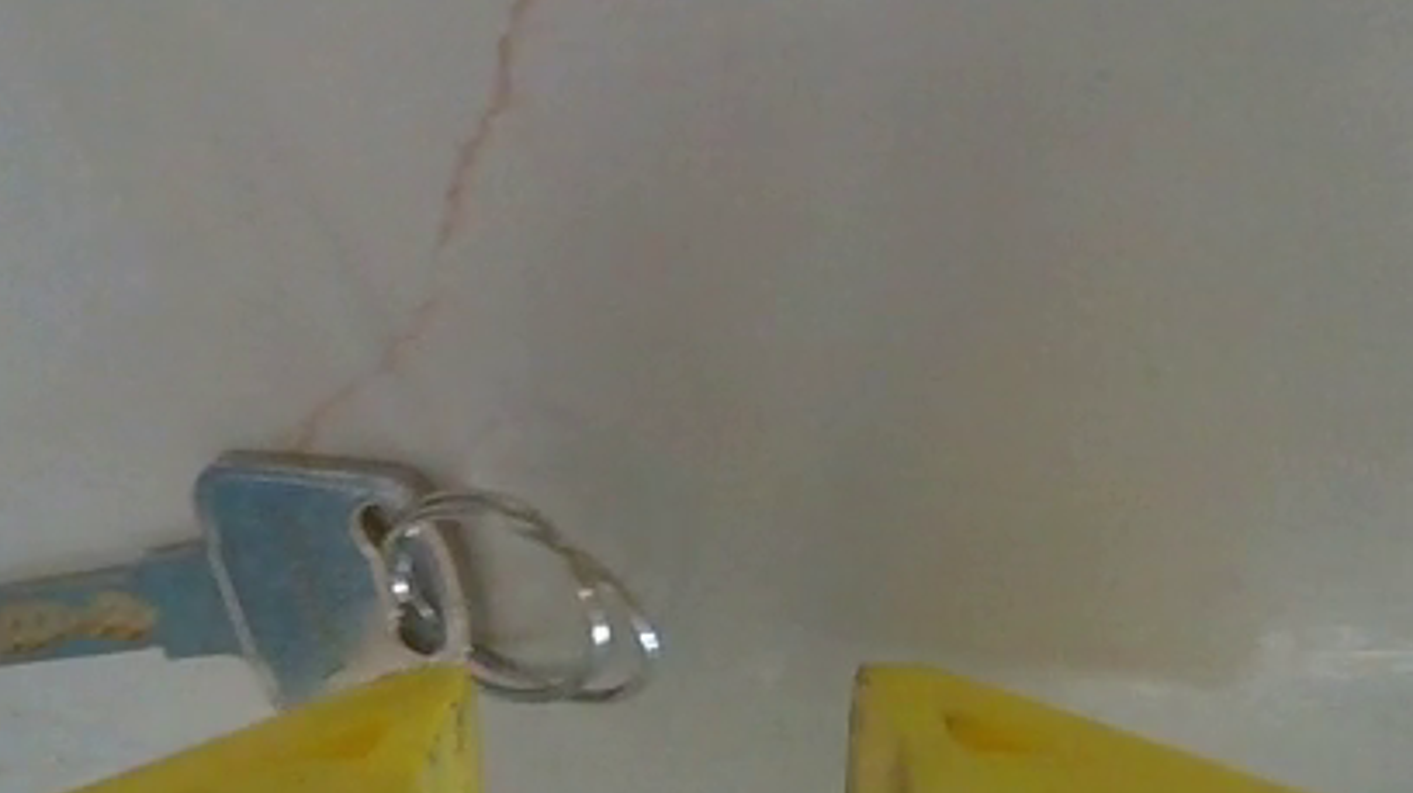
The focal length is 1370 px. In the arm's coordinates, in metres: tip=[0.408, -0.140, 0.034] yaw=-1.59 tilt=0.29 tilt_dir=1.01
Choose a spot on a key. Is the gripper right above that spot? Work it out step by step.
Key: pixel (240, 580)
Going straight down, the gripper lands at: (701, 632)
Error right in the image ≈ -0.040 m
Error up in the image ≈ -0.001 m
Image right, in the arm's axes = (cos(yaw), sin(yaw)) = (cos(-1.59), sin(-1.59)) = (-0.019, -1.000)
Image up, in the arm's axes = (-sin(yaw), cos(yaw)) = (1.000, -0.019)
Move = error right · image right + error up · image up = -0.040 · (-0.019, -1.000) + (-0.001) · (1.000, -0.019) = (0.000, 0.040) m
Target = tip + move = (0.408, -0.140) + (0.000, 0.040) = (0.408, -0.100) m
Length of the move = √(0.000² + 0.040²) = 0.040 m
Lined up (within 0.02 m)? 0.040 ≥ 0.02, so no
